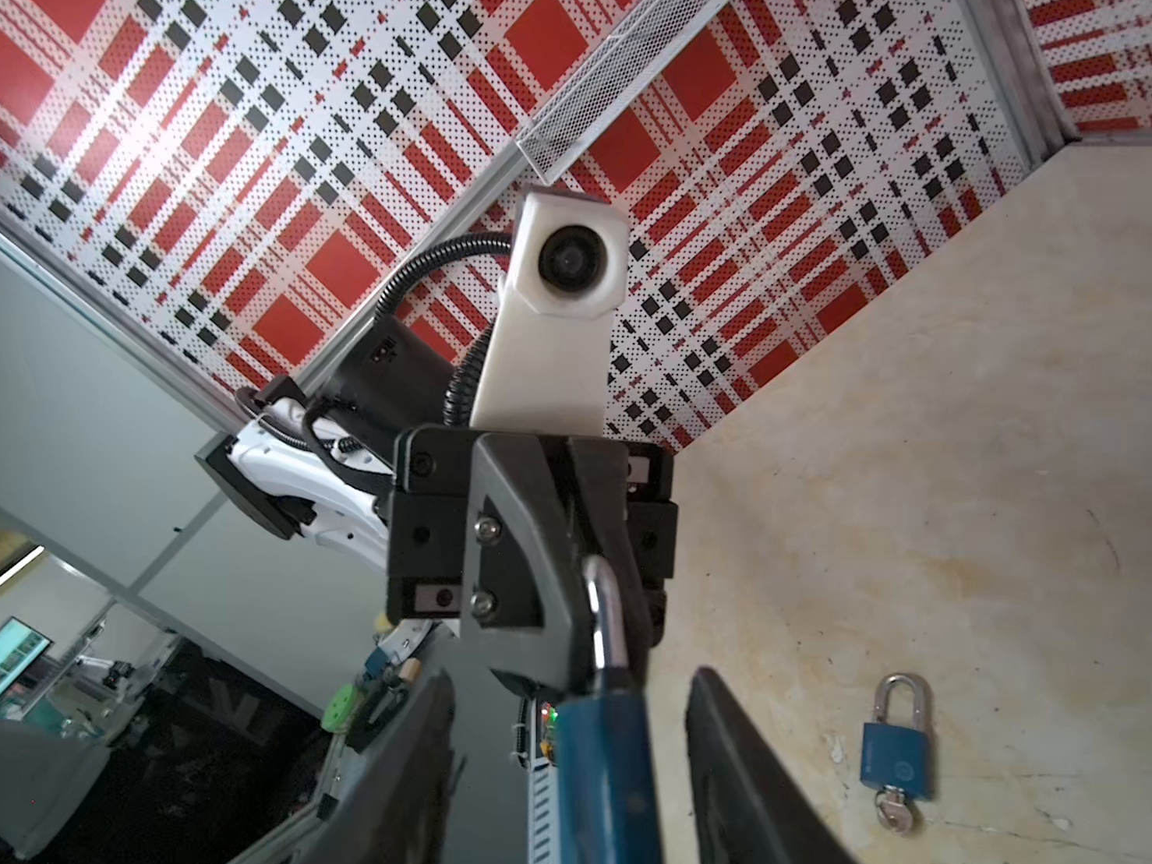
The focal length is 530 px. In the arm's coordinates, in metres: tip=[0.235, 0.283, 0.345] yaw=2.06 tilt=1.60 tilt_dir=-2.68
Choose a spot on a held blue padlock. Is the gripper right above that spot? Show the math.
Held blue padlock: pixel (608, 770)
Going straight down, the gripper lands at: (571, 721)
Offset right in the image ≈ 0.005 m
Offset up in the image ≈ -0.008 m
Image right, in the arm's axes = (cos(yaw), sin(yaw)) = (cos(2.06), sin(2.06)) = (-0.470, 0.883)
Image up, in the arm's axes = (-sin(yaw), cos(yaw)) = (-0.883, -0.470)
Move = offset right * image right + offset up * image up = 0.005 * (-0.470, 0.883) + (-0.008) * (-0.883, -0.470) = (0.005, 0.008) m
Target = tip + move = (0.235, 0.283) + (0.005, 0.008) = (0.240, 0.291) m
Distance to move = sqrt(0.005^2 + 0.008^2) = 0.009 m
Lined up (within 0.02 m)? 0.009 < 0.02, so yes
